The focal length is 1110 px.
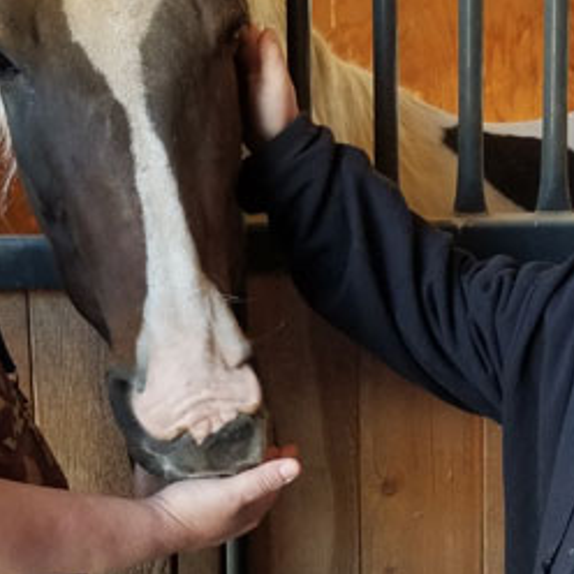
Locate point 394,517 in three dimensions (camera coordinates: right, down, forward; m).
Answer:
(0.16, 0.33, 1.66)

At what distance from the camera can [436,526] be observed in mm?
1670

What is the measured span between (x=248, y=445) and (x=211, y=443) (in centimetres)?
4

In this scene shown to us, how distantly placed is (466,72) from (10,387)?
30.3 inches

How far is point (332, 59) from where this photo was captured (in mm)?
1844

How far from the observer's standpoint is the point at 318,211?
1.36 meters

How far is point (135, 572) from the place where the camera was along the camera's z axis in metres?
1.63

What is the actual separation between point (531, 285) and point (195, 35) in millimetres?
486

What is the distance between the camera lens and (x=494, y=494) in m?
1.65

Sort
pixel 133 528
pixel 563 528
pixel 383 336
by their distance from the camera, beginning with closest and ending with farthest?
pixel 133 528 < pixel 563 528 < pixel 383 336

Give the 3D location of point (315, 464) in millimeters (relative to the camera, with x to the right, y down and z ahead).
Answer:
(41, 251, 1626)

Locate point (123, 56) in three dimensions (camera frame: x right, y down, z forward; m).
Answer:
(-0.18, -0.25, 1.21)

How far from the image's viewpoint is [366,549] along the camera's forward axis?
1671 millimetres

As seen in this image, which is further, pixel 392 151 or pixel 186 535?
pixel 392 151

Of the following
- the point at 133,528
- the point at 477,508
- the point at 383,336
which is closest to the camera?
the point at 133,528

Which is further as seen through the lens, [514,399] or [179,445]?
[514,399]

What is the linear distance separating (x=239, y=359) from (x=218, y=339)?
3cm

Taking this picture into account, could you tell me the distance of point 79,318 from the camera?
4.92ft

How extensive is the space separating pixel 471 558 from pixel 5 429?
845mm

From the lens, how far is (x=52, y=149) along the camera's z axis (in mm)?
1250

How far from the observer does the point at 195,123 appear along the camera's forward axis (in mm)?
1255

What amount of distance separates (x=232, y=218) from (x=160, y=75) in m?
0.20

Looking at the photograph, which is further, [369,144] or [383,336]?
[369,144]
